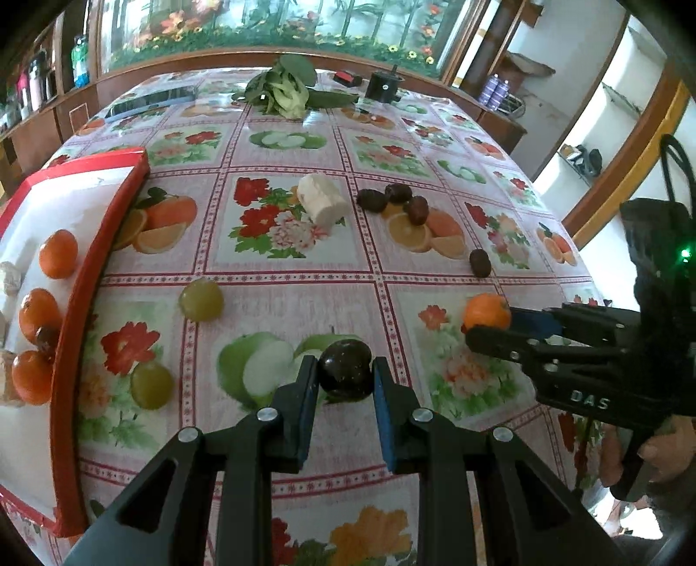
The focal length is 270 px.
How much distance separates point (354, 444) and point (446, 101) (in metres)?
0.742

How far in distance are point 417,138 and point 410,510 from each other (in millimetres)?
430

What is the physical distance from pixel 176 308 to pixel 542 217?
0.461 m

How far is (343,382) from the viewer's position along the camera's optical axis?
110mm

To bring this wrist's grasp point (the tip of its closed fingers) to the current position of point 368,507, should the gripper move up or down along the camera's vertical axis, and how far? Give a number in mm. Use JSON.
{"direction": "down", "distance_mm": 69}

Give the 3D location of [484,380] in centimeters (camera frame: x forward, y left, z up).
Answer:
(15.9, -9.5, -5.9)

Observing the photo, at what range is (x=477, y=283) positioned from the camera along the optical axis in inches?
8.17

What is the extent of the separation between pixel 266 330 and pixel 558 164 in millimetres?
1459

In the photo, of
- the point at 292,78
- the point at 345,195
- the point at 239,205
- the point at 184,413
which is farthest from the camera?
the point at 292,78

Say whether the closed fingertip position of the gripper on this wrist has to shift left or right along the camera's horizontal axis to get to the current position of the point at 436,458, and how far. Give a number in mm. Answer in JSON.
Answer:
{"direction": "right", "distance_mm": 24}

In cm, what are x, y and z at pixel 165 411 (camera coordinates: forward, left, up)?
(10.4, 9.1, -5.9)

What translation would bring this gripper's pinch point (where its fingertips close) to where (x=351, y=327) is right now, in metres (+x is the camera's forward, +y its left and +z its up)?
(0.027, -0.004, 0.016)

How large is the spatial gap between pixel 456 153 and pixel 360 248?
297 mm

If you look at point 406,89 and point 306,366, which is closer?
point 306,366

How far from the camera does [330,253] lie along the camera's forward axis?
0.183 meters

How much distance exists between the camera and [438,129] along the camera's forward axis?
0.400m

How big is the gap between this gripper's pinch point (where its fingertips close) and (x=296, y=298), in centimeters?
5.1

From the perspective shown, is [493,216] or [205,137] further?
[493,216]

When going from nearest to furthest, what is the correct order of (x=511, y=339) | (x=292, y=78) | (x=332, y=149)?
1. (x=511, y=339)
2. (x=332, y=149)
3. (x=292, y=78)

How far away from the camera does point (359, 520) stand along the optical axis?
96 millimetres

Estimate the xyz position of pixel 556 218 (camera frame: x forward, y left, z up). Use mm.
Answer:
(334, -353, 128)

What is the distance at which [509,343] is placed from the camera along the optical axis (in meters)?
0.133

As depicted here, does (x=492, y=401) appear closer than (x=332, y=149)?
Yes

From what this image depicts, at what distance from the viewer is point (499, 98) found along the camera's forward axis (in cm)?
95.0

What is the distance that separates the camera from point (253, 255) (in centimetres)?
16.6

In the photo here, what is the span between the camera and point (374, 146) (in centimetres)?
28.8

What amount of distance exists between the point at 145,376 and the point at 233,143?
240 mm
